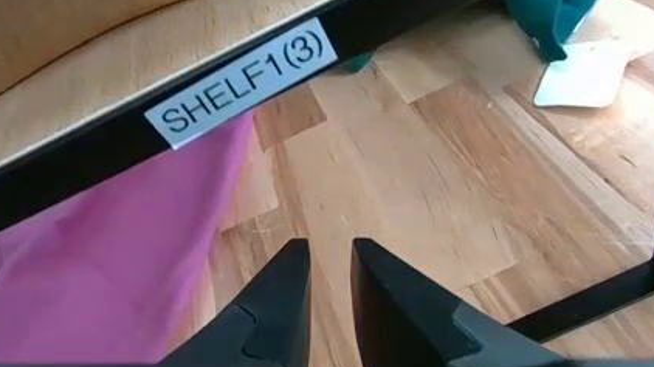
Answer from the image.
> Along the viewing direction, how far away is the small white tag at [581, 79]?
Approximately 9.6 inches
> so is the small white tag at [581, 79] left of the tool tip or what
No
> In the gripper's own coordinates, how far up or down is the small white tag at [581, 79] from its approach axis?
Up: 0.5 inches
